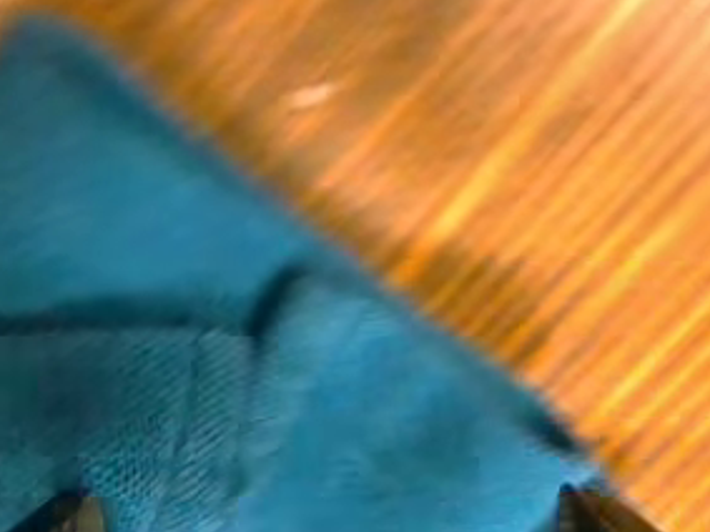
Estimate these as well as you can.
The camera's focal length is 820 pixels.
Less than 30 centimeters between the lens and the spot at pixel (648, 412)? Yep.
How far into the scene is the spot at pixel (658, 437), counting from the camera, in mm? Around 156 millimeters.
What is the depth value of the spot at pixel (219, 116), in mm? Around 104 millimeters.
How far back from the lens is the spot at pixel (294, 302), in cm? Around 12.0 centimeters.
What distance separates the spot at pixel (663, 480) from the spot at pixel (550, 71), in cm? Around 9.3 centimeters.
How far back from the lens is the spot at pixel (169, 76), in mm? Around 100 millimeters.
